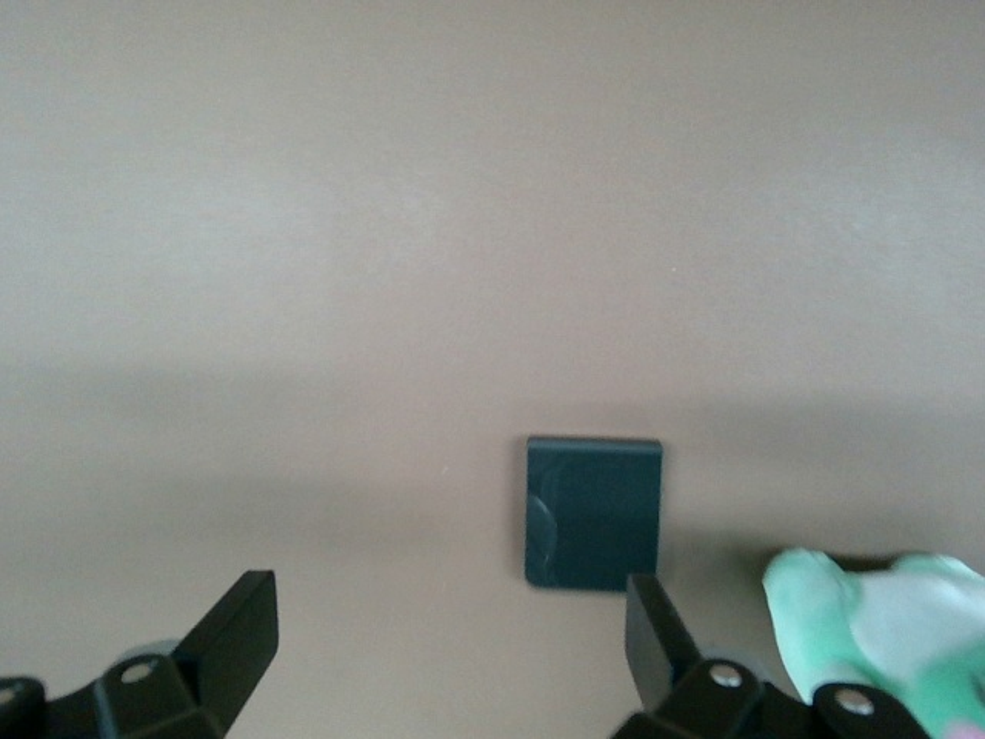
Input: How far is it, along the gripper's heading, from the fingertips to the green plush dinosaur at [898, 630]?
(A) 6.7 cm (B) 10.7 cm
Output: A
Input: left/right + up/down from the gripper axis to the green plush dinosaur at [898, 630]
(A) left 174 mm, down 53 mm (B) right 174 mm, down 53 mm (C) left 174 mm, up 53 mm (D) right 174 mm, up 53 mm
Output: B
